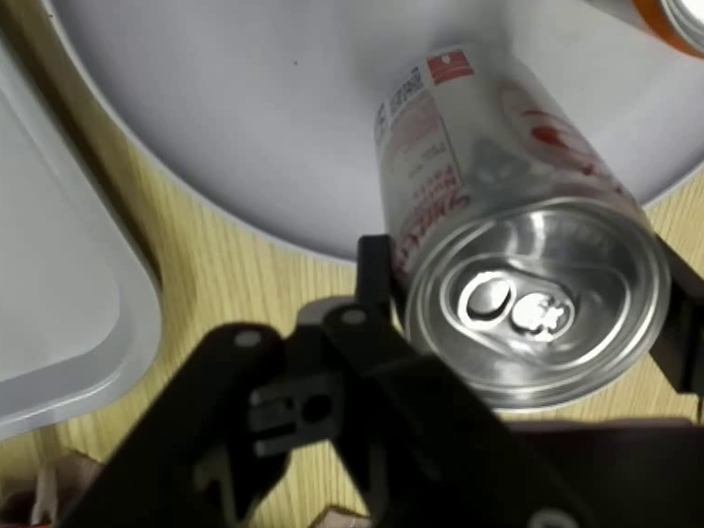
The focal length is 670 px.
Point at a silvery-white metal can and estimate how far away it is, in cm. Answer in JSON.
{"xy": [532, 272], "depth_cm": 13.9}
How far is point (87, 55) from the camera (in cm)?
22.2
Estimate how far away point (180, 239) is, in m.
0.274
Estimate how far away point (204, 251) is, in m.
0.278
